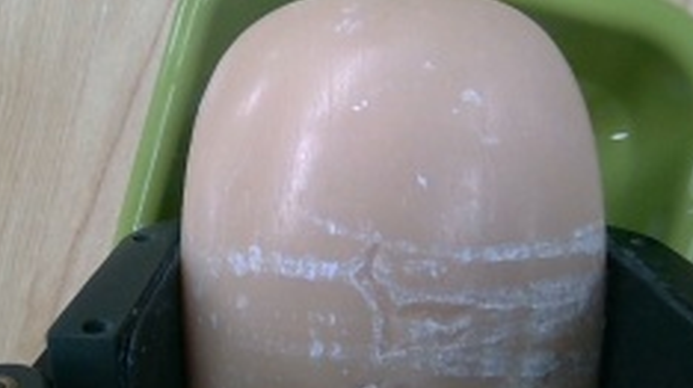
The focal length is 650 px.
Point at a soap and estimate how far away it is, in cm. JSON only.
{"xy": [389, 271], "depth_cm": 6.7}
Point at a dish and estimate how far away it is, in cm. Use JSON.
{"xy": [670, 93], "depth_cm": 10.0}
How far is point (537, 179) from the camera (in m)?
0.069
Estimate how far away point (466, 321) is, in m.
0.068
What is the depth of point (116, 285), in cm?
7.7
